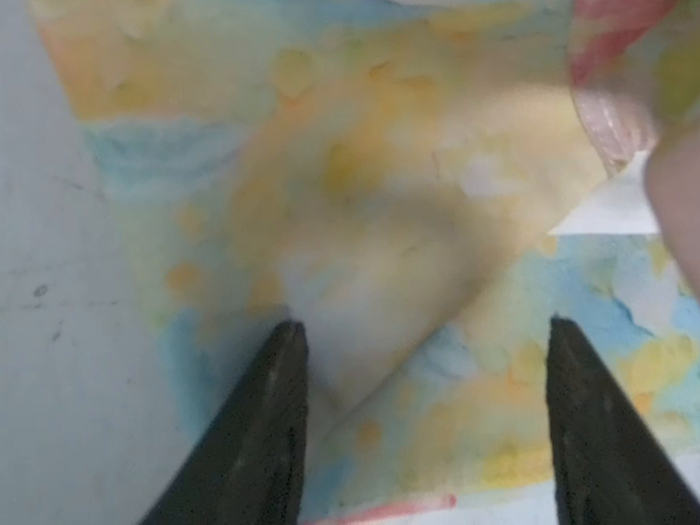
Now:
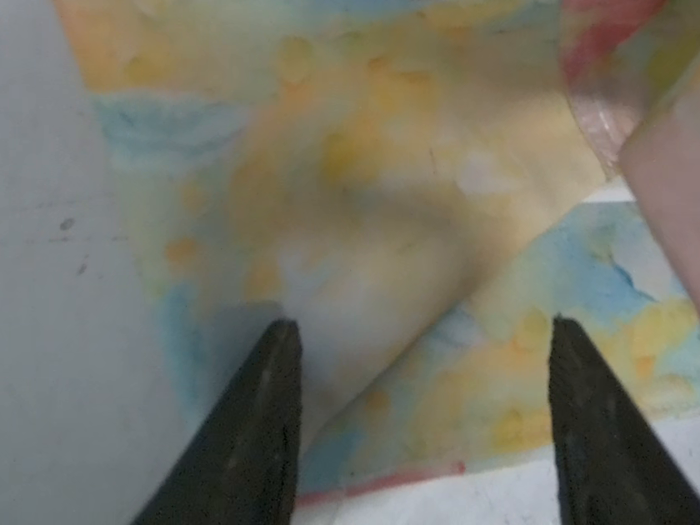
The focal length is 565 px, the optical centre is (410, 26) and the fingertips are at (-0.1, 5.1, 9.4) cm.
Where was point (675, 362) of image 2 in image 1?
[674, 398]
